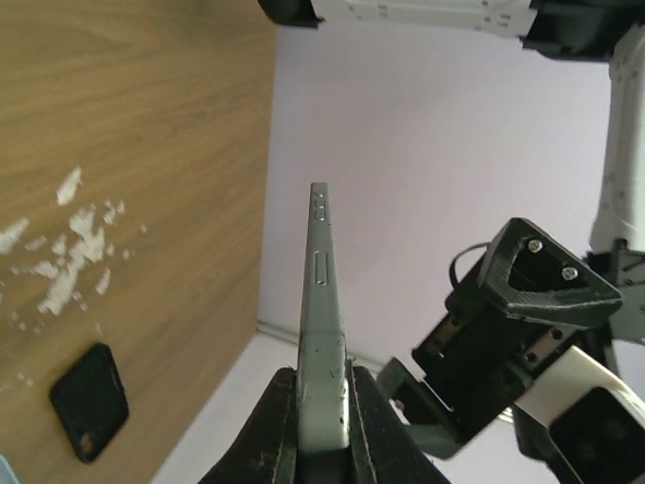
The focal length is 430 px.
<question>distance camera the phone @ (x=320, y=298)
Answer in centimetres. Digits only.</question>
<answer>9.5</answer>
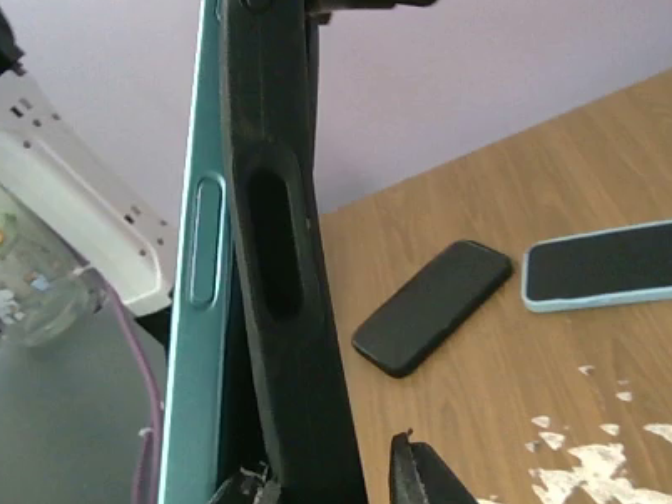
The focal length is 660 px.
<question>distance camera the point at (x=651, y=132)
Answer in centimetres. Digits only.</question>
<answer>63.8</answer>
